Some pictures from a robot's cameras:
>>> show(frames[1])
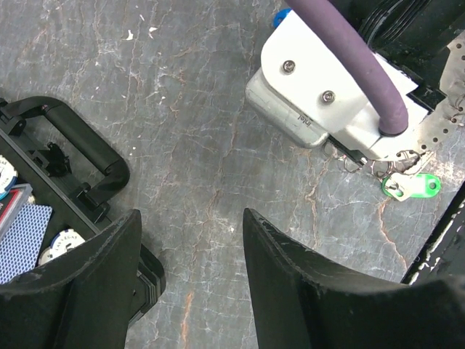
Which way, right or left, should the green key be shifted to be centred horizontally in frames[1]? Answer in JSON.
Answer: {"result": "left"}
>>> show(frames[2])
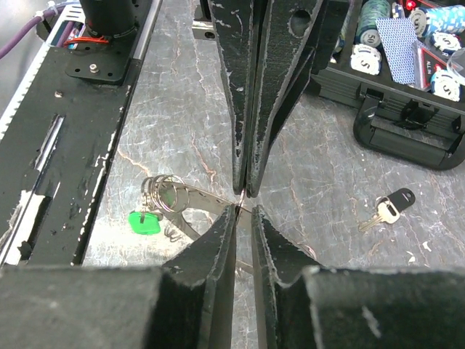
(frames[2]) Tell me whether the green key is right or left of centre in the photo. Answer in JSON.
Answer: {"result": "left"}
